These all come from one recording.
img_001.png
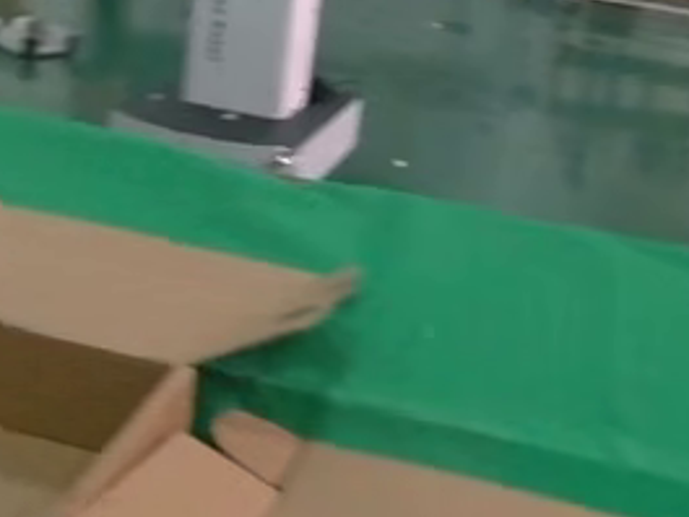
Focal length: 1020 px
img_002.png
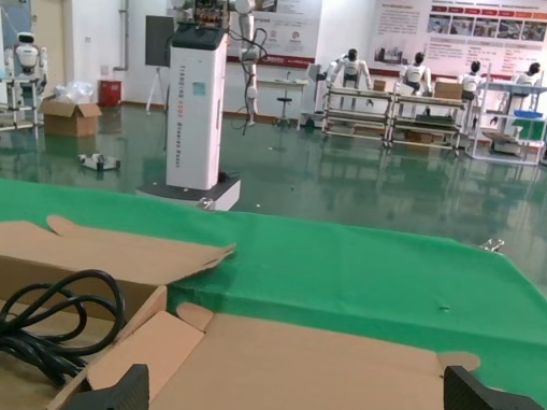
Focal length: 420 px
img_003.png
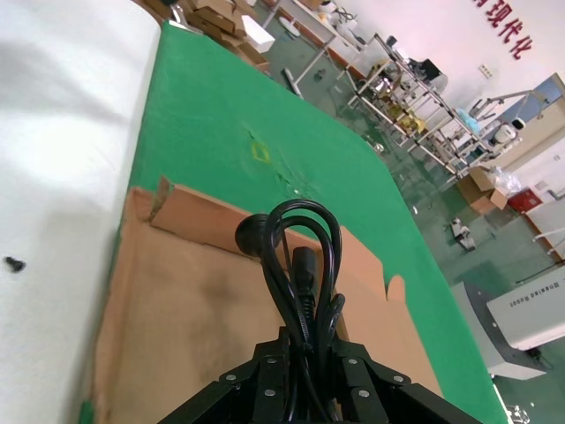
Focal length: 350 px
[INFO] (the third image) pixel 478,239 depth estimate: 409cm.
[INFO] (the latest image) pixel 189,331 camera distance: 28cm.
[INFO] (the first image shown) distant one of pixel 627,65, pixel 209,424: Pixel 627,65.
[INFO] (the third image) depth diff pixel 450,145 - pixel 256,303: 499cm.
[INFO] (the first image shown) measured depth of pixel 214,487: 41cm.
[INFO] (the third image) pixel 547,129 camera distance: 561cm.
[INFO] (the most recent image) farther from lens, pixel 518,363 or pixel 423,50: Pixel 423,50.
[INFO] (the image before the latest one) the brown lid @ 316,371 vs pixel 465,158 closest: The brown lid @ 316,371.
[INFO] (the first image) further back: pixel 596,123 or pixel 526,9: Pixel 526,9.
